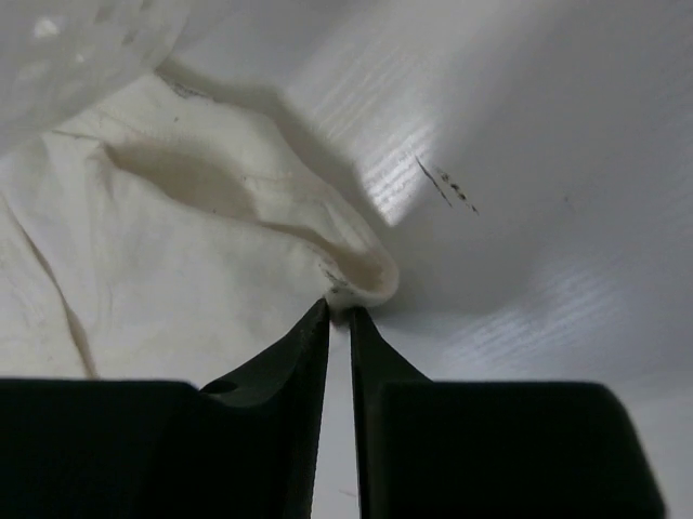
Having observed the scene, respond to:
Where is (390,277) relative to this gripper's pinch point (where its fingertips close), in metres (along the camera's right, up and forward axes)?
(0.017, 0.012, -0.013)

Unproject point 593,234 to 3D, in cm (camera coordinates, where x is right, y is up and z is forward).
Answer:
(6.2, 0.6, 11.1)

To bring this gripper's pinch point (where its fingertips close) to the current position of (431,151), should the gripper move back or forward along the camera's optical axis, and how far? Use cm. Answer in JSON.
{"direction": "back", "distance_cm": 3.2}

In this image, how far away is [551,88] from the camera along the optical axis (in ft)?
0.328

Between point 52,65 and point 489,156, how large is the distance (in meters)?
0.153

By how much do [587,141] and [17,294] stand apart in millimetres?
251

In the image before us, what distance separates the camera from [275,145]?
132mm

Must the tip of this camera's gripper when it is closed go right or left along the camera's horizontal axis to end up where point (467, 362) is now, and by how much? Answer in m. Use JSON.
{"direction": "right", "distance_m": 0.043}

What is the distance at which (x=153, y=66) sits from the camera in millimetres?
136

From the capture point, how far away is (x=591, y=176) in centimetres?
10.5

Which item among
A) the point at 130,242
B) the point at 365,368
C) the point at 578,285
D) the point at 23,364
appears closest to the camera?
the point at 365,368

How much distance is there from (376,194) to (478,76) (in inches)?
1.69

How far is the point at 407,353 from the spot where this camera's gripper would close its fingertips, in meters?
0.029

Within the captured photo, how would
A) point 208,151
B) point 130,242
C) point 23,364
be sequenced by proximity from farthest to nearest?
1. point 23,364
2. point 130,242
3. point 208,151

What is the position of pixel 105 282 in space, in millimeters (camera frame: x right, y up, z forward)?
(-107, -11, 181)

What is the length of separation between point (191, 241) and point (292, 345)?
74mm

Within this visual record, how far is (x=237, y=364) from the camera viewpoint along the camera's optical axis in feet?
0.570

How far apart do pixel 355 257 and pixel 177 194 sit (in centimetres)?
6.9

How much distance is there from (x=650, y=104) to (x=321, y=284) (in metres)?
0.102

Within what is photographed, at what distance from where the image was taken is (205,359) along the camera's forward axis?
7.06 inches

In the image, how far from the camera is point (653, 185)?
10.1 centimetres

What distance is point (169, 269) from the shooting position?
0.541ft

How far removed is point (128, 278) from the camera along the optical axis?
175mm

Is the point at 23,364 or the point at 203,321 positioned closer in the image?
the point at 203,321

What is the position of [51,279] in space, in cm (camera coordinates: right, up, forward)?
(-14.2, -1.1, 19.5)

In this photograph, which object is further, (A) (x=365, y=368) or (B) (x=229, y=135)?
(B) (x=229, y=135)

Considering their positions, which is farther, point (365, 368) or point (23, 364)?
point (23, 364)
